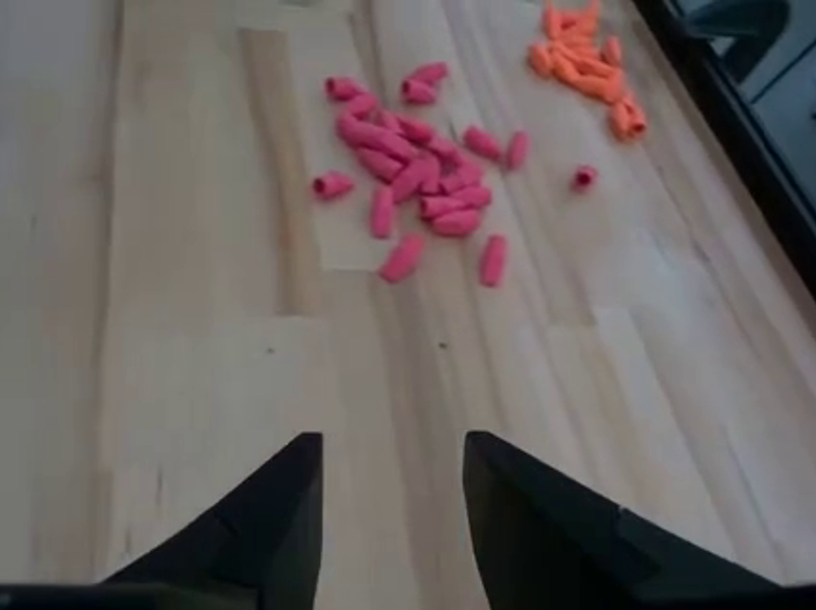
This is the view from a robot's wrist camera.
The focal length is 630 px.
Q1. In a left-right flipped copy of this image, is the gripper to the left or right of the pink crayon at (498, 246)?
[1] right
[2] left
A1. 1

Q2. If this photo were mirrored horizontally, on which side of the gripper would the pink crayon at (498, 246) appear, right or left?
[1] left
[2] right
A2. 1

